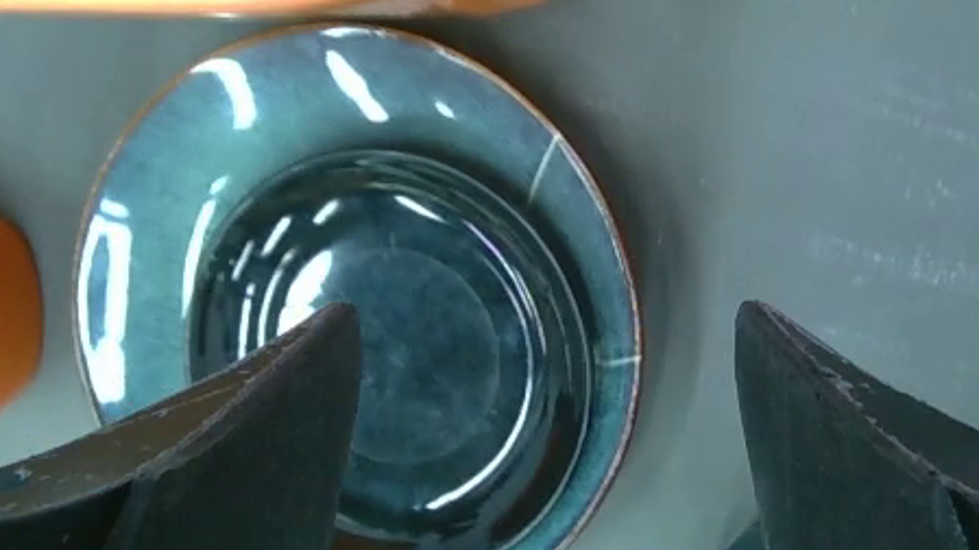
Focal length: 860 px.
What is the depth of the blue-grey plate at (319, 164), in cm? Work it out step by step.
True size ≈ 20.8 cm
Opposite edges: (146, 110), (594, 509)
Size in the image = √((594 - 146)² + (509 - 110)²) = 600 px
Depth = focal length · true size / size in the image = 860 · 20.8 / 600 = 29.8 cm
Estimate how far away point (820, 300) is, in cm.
28.7
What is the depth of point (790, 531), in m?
0.113
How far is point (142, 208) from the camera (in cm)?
31.1
